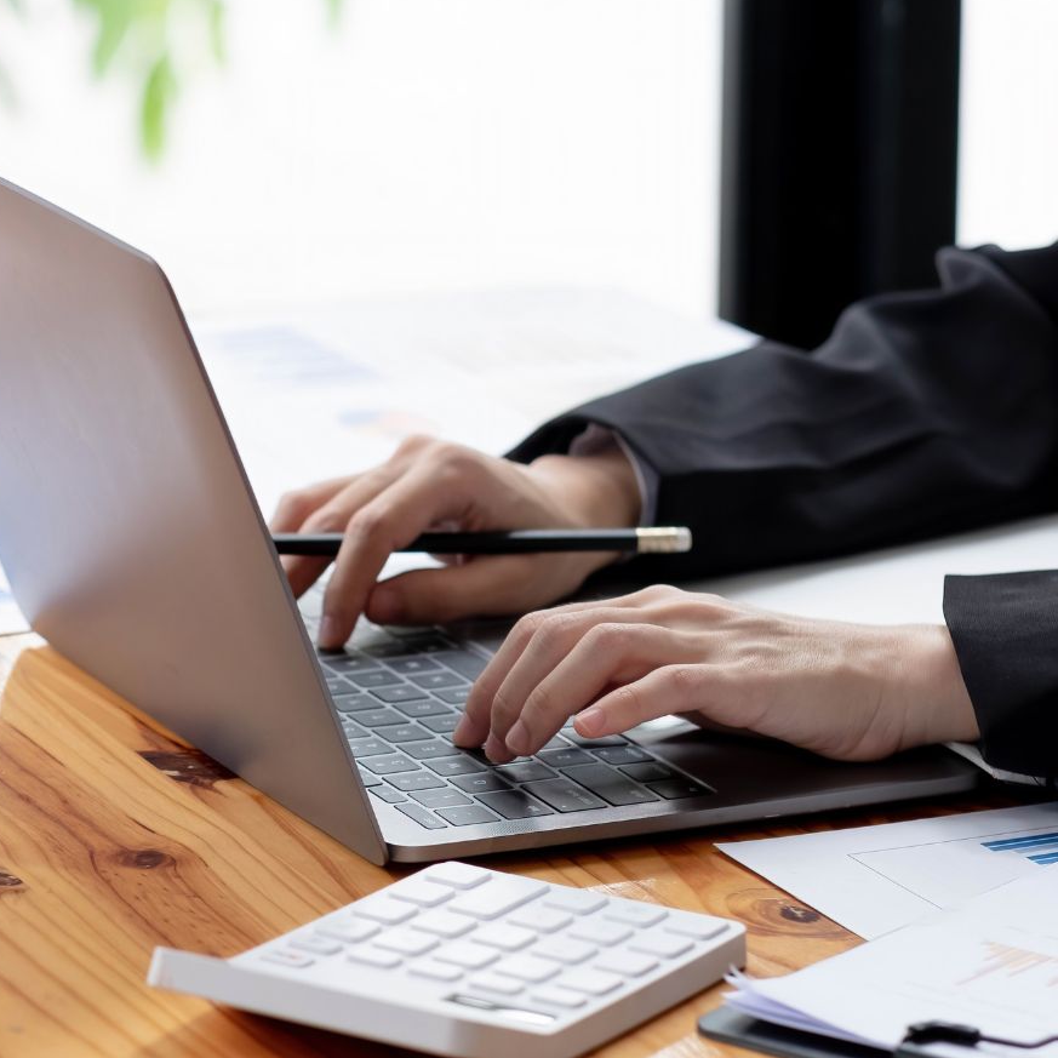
(1) I'd like to know which is nearer the camera: the white calculator or the laptop keyboard.
Solution: the white calculator
(2) please estimate depth for the laptop
No need to be exact.
Solution: 85 cm
(3) What's the depth to the black pencil? No need to be exact.
Solution: 105 cm
(4) What's the camera depth reading for the point at (679, 652)? No need to be exact.
Solution: 89 cm
(5) Depth reading at the point at (816, 863)? No need to be exact.
Solution: 84 cm
(6) More than 50 cm between the camera and the point at (41, 784)?
Solution: yes
(7) In this picture, how far from the camera is the point at (1000, 827)? No need to be exact.
Solution: 87 cm
